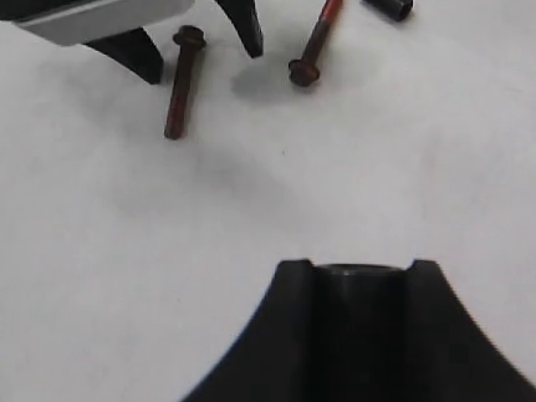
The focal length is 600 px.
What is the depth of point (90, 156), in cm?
35.1
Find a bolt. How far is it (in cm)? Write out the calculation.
Location: (190, 39)
Endpoints: (181, 137), (190, 26)
Span in the image = √((190 - 181)² + (137 - 26)²) = 111 px
True span ≈ 6.9 cm
Depth = focal length · true span / span in the image = 600 · 6.9 / 111 = 37.3 cm
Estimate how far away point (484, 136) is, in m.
0.34
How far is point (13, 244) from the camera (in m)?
0.33
